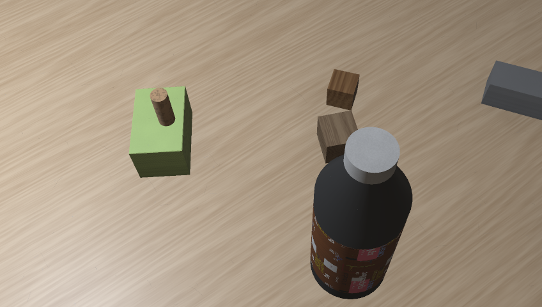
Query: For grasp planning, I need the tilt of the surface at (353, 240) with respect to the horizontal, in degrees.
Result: 89
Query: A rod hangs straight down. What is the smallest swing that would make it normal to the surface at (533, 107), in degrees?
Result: 90
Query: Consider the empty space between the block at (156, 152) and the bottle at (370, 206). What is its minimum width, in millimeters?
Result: 129
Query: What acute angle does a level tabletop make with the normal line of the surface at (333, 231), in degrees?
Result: 1
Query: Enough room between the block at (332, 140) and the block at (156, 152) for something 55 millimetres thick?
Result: yes
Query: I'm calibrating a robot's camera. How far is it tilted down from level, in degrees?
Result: 58
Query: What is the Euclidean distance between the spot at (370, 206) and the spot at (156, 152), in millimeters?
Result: 214
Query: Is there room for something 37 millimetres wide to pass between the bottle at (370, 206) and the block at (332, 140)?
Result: yes
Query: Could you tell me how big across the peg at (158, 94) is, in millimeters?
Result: 14
